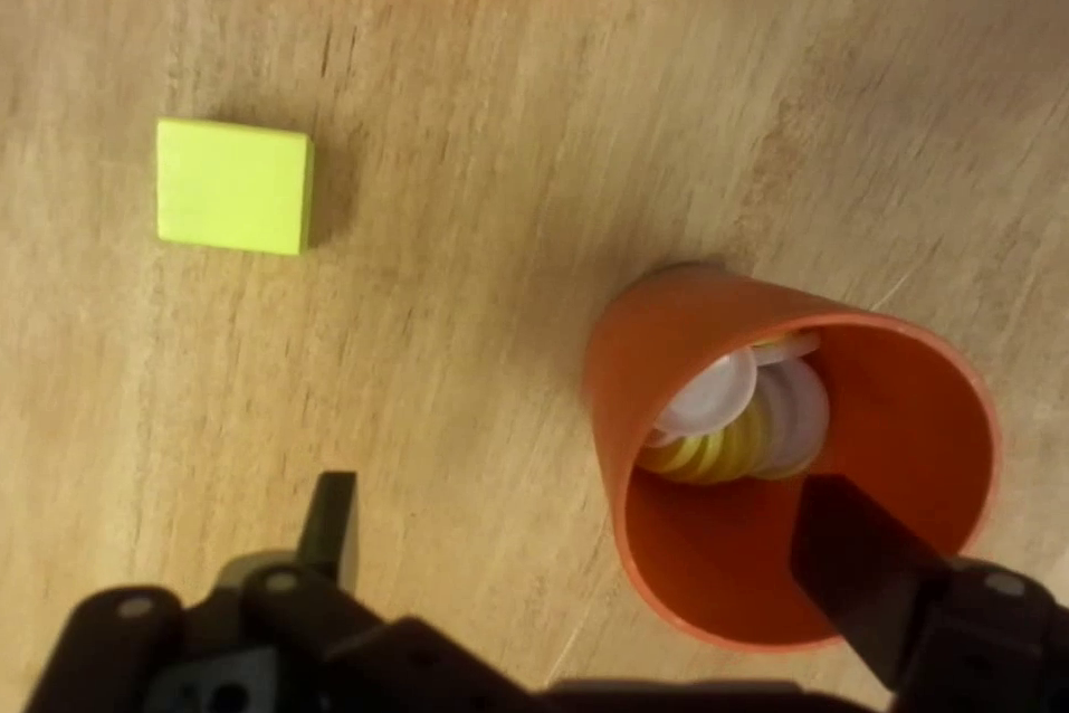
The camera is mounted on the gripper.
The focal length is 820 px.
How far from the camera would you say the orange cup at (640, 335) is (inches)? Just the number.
7.5

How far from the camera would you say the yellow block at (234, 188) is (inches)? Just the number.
7.6

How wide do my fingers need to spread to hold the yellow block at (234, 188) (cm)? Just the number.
3.6

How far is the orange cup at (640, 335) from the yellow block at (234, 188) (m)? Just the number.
0.101

